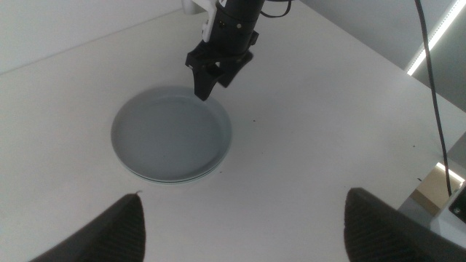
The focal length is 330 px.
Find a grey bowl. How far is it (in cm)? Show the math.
Position in the image: (170, 135)
Opposite edges: (111, 134), (231, 134)
Size in the image = 231 − 111 = 120 px
True size ≈ 18.9 cm
Distance from the camera = focal length × true size / size in the image = 330 × 18.9 / 120 = 52.0 cm
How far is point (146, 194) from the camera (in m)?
0.477
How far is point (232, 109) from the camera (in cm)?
59.3
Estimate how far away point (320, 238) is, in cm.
46.4
